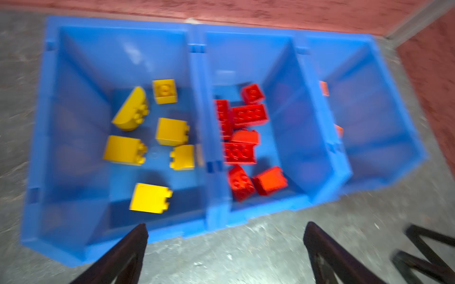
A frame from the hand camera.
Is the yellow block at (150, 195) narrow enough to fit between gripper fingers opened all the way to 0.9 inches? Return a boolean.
false
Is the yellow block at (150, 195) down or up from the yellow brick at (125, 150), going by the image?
down
